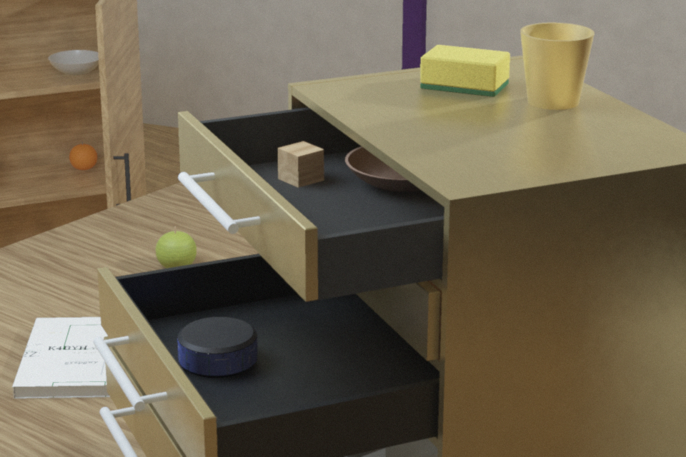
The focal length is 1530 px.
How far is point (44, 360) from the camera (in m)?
2.02
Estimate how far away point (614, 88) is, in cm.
456.5
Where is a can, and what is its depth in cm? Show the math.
Location: (217, 347)
Edge pixels: (178, 347), (256, 347)
Apparent span = 256 − 178 = 78 px
Real span ≈ 8.3 cm
Depth = focal length × real span / apparent span = 1530 × 8.3 / 78 = 162.8 cm
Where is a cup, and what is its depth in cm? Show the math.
Location: (555, 63)
Edge pixels: (524, 66), (587, 66)
Apparent span = 587 − 524 = 63 px
Real span ≈ 6.7 cm
Depth = focal length × real span / apparent span = 1530 × 6.7 / 63 = 162.7 cm
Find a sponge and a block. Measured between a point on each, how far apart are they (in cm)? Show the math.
Sponge: pixel (464, 71), depth ≈ 169.8 cm
Block: pixel (301, 164), depth ≈ 165.8 cm
Offset in the image plane ≈ 20.9 cm
Depth offset = 169.8 − 165.8 = 4.0 cm
Total distance = √(offset in the image plane² + depth offset²) = √(20.9² + 4.0²) = 21.3 cm
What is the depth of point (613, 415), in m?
1.57
